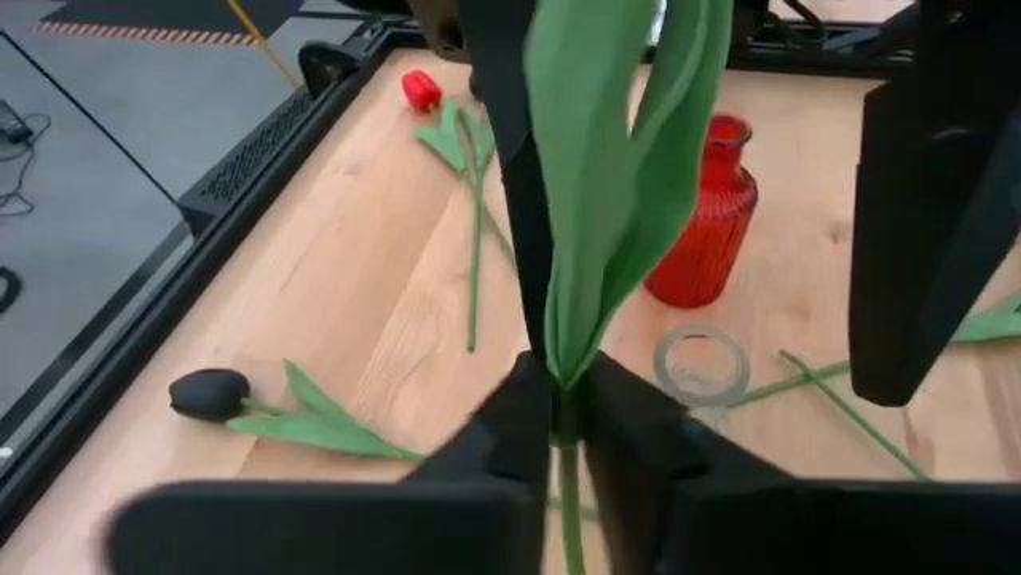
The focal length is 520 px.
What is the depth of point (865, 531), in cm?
3.5
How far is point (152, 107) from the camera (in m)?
2.23
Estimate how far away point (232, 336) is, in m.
0.38
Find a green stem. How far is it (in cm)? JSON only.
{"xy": [788, 356], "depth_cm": 32.6}
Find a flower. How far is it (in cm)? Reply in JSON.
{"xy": [423, 93], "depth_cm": 51.2}
